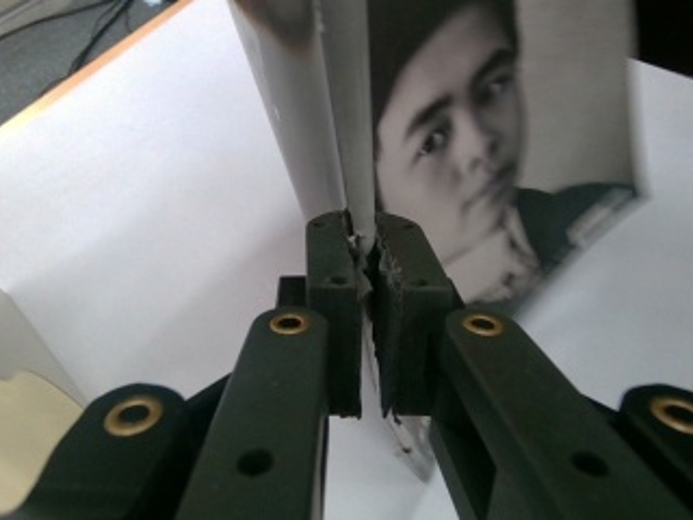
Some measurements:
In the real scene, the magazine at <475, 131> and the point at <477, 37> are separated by 3.5cm, point to point.
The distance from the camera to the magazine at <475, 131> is 19.5cm.
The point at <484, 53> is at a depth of 18.0cm.
